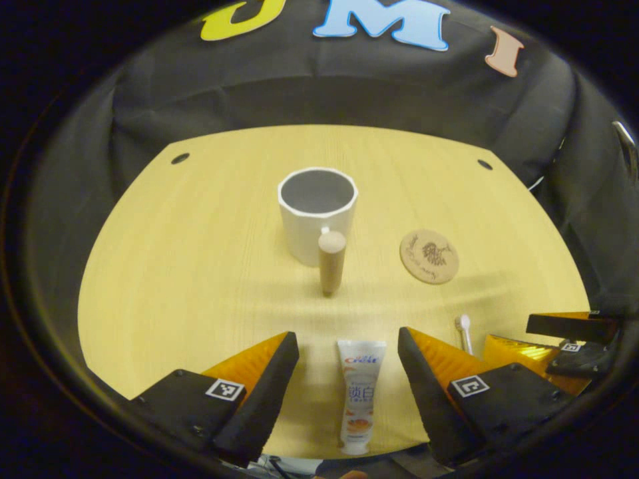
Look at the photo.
Can you tell how far point (430, 183) is from the camera? (in metres) Number only.
0.415

How far away from the viewer does point (271, 106) sit? (in metres) Number only.
0.538

quick q: point (251, 119) under 1 m from the cam? (yes/no)
yes

